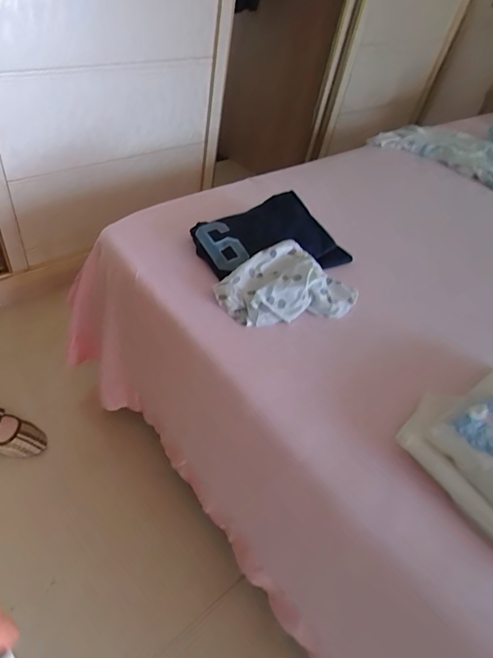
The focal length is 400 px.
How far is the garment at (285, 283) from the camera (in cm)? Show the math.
Edges: (219, 304), (355, 289)
Actual span ≈ 23.4 cm
Apparent span = sqrt((355 - 219)^2 + (304 - 289)^2) = 137 px
Distance = focal length * actual span / apparent span = 400 * 23.4 / 137 = 68.3 cm
